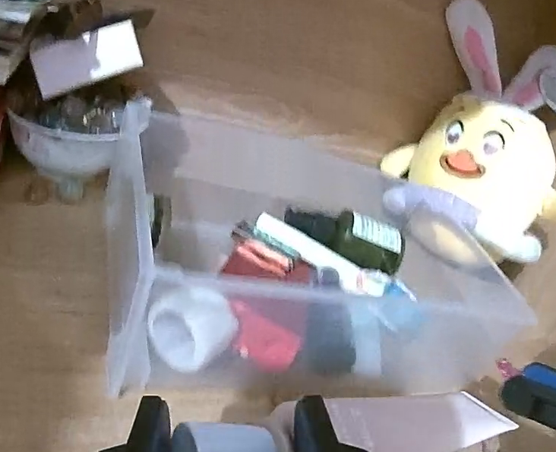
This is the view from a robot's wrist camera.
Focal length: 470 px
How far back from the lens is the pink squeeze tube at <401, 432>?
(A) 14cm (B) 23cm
A
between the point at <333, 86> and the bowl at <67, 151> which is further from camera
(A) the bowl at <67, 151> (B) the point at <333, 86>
B
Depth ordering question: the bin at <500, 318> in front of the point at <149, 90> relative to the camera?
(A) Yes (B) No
A
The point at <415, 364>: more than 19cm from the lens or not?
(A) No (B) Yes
B
